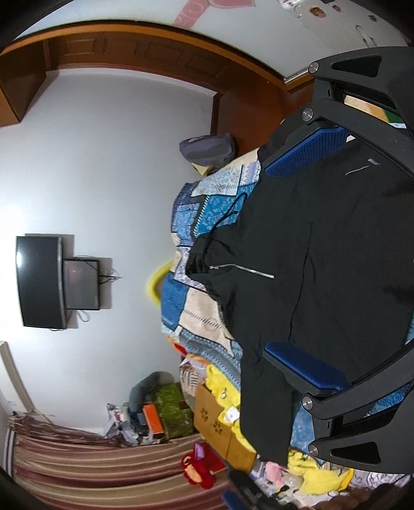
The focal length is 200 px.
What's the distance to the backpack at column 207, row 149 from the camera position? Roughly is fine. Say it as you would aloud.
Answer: fifty-four inches
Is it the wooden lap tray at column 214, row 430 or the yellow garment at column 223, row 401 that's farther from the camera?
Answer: the wooden lap tray
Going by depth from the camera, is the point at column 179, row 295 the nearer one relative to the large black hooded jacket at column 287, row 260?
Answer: no
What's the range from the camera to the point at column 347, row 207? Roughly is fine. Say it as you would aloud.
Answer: nine inches
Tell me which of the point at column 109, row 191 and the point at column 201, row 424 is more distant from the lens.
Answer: the point at column 109, row 191
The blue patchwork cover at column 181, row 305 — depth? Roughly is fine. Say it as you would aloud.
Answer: thirty-one inches
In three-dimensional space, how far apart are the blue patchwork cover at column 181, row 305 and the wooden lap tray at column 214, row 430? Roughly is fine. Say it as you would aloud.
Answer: twenty-five inches
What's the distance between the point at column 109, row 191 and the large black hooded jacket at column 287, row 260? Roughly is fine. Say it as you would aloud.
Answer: fifty-five inches
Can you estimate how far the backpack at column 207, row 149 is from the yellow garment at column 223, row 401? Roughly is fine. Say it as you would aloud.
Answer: sixty-three inches
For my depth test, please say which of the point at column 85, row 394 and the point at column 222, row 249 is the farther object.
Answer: the point at column 85, row 394
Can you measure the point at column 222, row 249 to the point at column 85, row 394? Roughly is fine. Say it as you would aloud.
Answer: seventy-four inches
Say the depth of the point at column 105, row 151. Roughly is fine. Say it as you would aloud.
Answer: forty-eight inches
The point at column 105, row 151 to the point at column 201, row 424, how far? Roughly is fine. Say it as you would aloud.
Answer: seventy-seven inches
